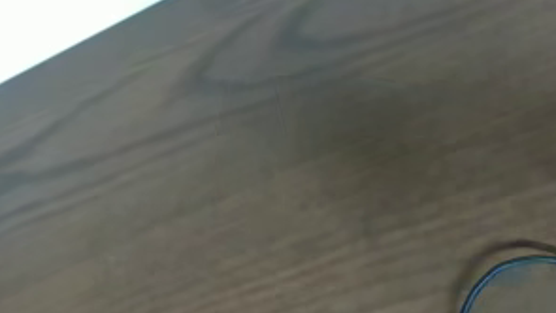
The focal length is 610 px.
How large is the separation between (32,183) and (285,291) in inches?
10.06

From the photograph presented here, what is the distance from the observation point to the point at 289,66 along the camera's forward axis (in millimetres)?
496

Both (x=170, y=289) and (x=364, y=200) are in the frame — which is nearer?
(x=364, y=200)

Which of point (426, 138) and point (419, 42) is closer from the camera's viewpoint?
point (426, 138)

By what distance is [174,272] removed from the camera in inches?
18.30

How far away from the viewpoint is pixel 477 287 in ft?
1.244

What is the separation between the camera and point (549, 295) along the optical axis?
0.363 meters

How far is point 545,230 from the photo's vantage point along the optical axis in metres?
0.377

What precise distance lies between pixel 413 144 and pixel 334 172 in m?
0.061

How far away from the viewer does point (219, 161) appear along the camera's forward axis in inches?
19.17

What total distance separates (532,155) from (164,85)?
1.001 ft

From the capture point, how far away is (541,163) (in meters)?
0.394

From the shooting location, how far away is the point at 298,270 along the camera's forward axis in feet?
1.408

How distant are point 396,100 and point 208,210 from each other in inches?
6.49

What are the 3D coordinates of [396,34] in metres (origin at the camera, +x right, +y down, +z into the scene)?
(0.093, -0.094, 0.471)

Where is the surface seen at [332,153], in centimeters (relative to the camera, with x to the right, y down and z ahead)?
(4.2, -0.2, 45.4)

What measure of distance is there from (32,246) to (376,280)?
0.953ft

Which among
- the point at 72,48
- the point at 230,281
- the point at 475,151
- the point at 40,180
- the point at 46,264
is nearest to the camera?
the point at 475,151

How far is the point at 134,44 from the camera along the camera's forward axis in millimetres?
565

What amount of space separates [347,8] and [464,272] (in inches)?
9.15

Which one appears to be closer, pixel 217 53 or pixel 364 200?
pixel 364 200

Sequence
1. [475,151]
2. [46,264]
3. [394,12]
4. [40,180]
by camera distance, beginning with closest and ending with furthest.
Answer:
[475,151] < [394,12] < [46,264] < [40,180]

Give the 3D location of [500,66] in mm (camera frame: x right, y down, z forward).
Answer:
(161, -65, 429)
